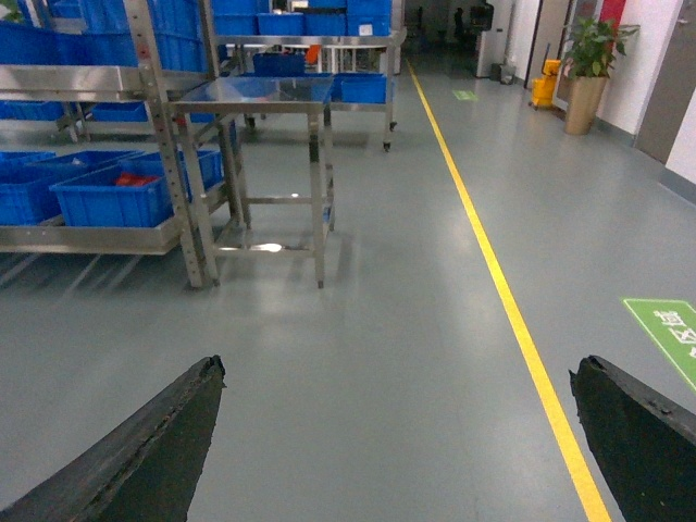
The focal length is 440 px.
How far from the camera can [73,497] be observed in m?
0.061

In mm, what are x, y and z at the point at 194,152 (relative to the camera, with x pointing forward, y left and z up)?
(1608, 594, 435)

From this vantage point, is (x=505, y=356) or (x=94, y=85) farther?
(x=505, y=356)

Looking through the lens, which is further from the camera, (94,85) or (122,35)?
(122,35)

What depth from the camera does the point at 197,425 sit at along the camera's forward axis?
8.7cm

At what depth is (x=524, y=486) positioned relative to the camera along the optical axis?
3.687 ft

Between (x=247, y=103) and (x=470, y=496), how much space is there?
54.28 inches

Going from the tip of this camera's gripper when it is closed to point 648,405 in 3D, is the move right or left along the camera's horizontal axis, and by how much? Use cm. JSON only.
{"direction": "right", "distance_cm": 4.7}

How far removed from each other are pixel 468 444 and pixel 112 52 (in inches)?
76.28

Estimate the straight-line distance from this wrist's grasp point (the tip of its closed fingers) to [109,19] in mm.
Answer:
2105

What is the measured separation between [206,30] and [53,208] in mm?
992

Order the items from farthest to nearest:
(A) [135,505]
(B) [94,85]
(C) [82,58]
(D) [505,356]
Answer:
(C) [82,58], (D) [505,356], (B) [94,85], (A) [135,505]

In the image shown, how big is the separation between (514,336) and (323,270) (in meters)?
0.808

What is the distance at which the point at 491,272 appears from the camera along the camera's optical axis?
203.3 cm

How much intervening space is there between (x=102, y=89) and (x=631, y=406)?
5.226 ft

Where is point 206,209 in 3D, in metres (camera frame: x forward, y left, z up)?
(1.753, 0.599, 0.246)

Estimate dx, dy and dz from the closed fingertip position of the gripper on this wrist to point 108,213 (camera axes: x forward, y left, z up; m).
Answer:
(1.496, 0.915, 0.231)

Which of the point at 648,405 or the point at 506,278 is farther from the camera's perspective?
the point at 506,278

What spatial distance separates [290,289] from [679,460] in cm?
186.0

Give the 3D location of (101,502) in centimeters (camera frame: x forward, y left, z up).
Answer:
(6.1, 3.5, -3.3)

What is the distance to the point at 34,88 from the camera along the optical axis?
1329 millimetres

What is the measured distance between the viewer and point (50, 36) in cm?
169.8

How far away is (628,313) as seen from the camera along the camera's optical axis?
176.5cm

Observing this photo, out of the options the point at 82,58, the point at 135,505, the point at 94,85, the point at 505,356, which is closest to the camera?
the point at 135,505

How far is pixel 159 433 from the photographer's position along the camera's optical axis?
74mm

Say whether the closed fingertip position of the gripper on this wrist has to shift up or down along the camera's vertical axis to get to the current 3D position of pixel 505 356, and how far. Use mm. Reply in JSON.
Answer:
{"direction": "down", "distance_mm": 280}

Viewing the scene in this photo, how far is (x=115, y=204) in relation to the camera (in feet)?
5.185
